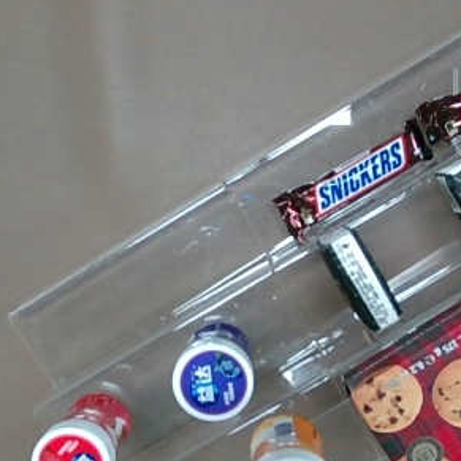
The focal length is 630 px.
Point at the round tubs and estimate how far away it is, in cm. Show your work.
Pixel: (214, 379)
Opposite edges: (173, 373), (254, 373)
Apparent size = 254 − 173 = 81 px
True size ≈ 5.3 cm
Distance from the camera = focal length × true size / apparent size = 630 × 5.3 / 81 = 41.2 cm
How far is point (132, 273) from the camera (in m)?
0.58
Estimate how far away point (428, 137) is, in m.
0.48
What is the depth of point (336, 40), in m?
0.56
